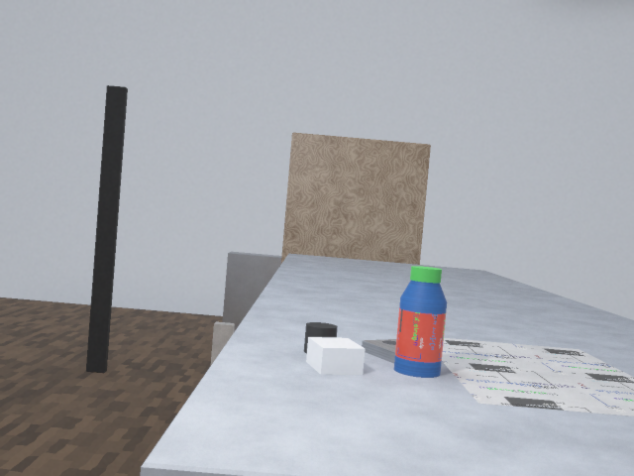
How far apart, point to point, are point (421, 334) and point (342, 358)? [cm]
8.0
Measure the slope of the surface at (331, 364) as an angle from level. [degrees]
90
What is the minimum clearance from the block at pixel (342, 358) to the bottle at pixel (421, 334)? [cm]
4.0
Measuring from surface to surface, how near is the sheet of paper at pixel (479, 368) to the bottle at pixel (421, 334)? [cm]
1.4
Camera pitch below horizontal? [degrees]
2
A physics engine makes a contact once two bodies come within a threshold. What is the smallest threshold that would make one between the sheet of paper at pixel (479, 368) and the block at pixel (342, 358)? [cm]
9.3
